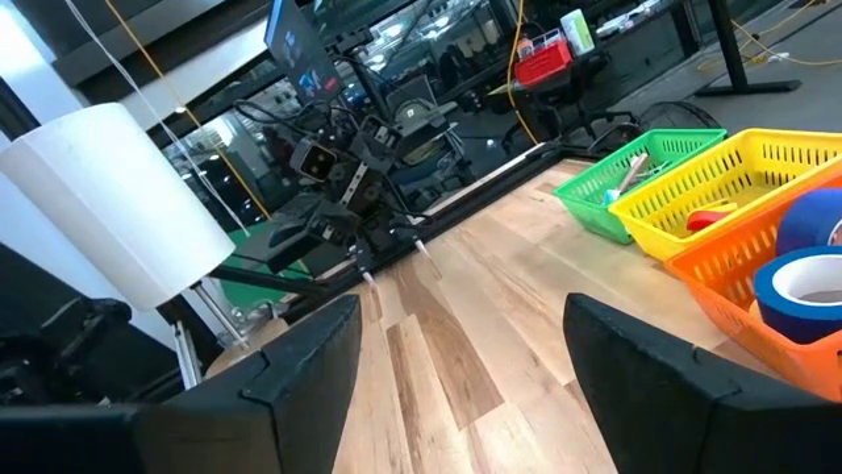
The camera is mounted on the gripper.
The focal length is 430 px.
Query: How far forward until the jaws are level with the orange basket at (x=717, y=265)? Reply in plain English.
Result: Roughly 6.9 inches ahead of the tips.
Query: From the fingertips, how far forward (along the gripper axis) is the yellow basket at (x=750, y=166)? Reply in plain English.
Result: Estimated 12.1 inches.
Query: left or right to line up w/ the orange basket at (x=717, y=265)? Reply in plain English.
Result: Right, no doubt.
